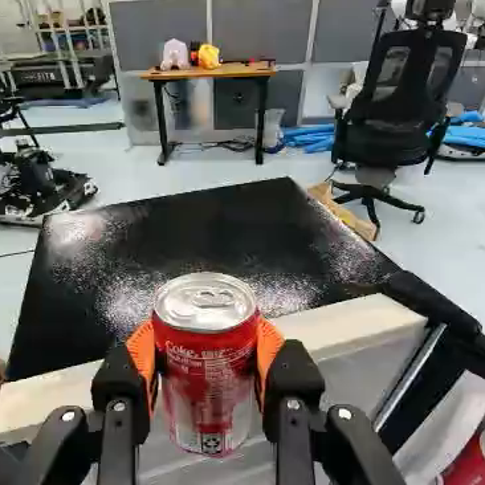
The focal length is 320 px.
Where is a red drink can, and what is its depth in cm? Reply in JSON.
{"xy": [200, 384], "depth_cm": 16.5}
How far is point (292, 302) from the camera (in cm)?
36.5
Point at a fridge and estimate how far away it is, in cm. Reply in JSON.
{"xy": [472, 384], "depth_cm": 32.1}
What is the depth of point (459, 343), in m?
0.321
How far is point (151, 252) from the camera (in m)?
0.453
